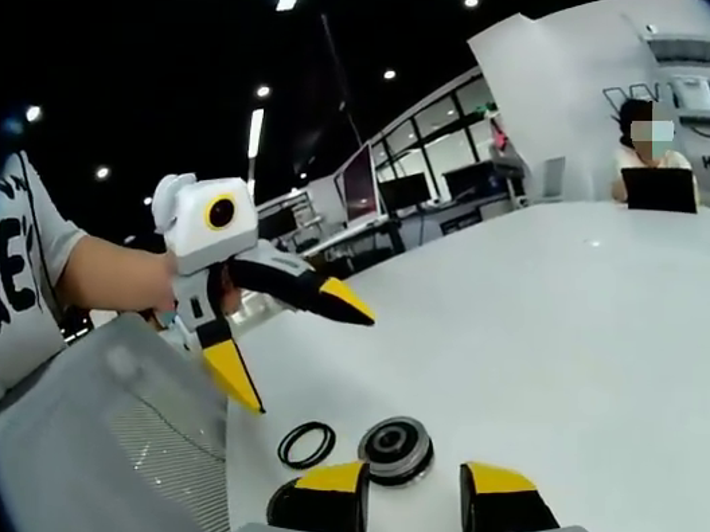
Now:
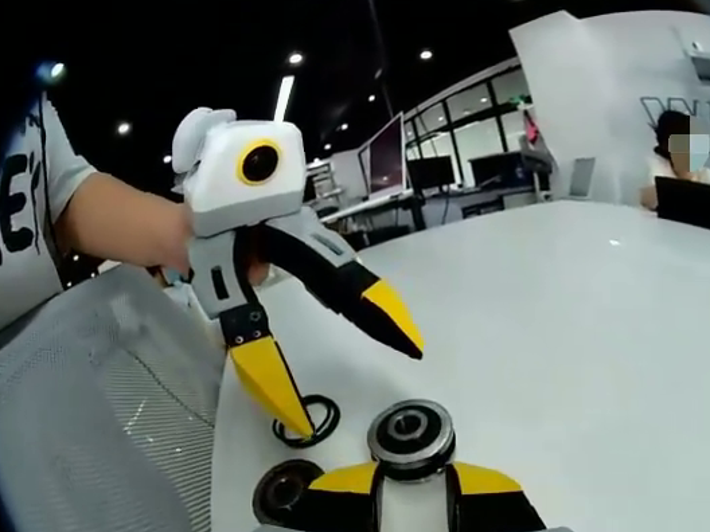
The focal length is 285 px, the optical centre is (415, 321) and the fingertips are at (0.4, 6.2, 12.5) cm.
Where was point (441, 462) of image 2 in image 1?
[420, 469]
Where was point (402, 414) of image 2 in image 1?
[385, 430]
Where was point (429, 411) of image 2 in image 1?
[408, 426]
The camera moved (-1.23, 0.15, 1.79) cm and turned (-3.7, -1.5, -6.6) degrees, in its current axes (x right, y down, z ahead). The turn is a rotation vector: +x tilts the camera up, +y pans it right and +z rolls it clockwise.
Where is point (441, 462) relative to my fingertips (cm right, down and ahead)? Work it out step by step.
Match in image 1: (420, 469)
Lens distortion: too large to triangulate
Estimated depth: about 11.8 cm
Right of the camera: about 1.2 cm
Down from the camera: about 6.5 cm
Offset = (right, down, depth) - fingertips = (1.2, 6.5, 11.8) - (0.4, 6.2, 12.5) = (0.8, 0.3, -0.7) cm
If I closed now, would that point be between the fingertips? yes
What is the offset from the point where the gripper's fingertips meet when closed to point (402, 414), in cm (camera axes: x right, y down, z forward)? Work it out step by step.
Match in image 1: (385, 430)
Lens distortion: small
Corrected for the turn = (385, 430) rotated by (3.7, 1.5, 6.6) degrees = (382, 406)
Disparity in x = 382 - 402 = -20 px
Pixels from centre = 382 - 415 = -33 px
Depth = (focal length * move right - pixels from centre * move ahead) / disparity = (285 * (-1.23) - (-33) * 1.79) / (-20) = (-350.55 - (-59.07)) / (-20) = -291.48 / (-20) = 14.6 cm
Right of the camera: about -0.7 cm
Down from the camera: about 5.0 cm
Offset = (right, down, depth) - fingertips = (-0.7, 5.0, 14.6) - (0.4, 6.2, 12.5) = (-1.1, -1.2, 2.1) cm
If I closed now, would that point be between the fingertips? no
